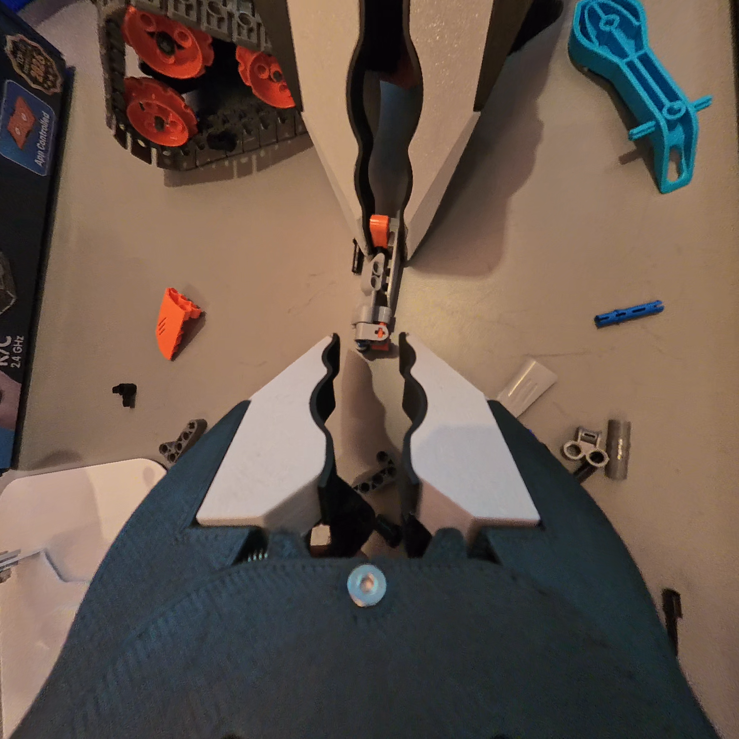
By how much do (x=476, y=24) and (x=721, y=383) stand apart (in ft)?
0.52

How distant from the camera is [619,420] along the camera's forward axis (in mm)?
134

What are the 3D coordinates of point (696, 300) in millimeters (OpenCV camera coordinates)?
(137, -29, 130)

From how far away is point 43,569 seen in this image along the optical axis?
20.8cm

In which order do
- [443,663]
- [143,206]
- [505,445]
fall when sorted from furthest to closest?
[143,206] > [505,445] > [443,663]

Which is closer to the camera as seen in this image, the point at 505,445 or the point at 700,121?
the point at 505,445

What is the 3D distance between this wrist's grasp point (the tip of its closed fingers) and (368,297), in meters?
0.02

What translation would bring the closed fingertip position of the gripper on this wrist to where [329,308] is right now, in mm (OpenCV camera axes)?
(-23, -19, 23)

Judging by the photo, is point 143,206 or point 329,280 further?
point 143,206

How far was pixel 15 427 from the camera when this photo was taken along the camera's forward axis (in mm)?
235

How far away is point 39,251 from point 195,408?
19.3 centimetres

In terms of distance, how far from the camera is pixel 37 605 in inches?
8.19

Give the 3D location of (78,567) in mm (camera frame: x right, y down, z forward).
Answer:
(-193, 131, 205)

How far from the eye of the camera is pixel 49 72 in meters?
0.23

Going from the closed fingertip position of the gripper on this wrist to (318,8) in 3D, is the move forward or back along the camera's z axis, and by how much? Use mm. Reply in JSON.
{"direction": "back", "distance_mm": 52}

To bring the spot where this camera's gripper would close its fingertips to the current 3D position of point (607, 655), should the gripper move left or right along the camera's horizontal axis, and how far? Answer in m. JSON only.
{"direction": "right", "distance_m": 0.032}

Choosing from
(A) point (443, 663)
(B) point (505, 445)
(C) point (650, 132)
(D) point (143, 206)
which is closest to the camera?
(A) point (443, 663)

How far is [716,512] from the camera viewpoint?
124mm

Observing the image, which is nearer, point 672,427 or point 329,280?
point 672,427

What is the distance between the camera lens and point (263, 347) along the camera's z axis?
18.4 centimetres

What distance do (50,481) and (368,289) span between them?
0.859 feet

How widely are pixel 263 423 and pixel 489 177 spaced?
0.524 ft

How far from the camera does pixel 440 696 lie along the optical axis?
39mm

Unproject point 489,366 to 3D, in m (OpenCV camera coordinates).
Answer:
(0.058, -0.001, 0.150)

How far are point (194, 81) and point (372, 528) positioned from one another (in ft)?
0.88

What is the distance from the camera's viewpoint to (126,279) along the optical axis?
216 millimetres

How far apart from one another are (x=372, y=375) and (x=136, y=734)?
138 mm
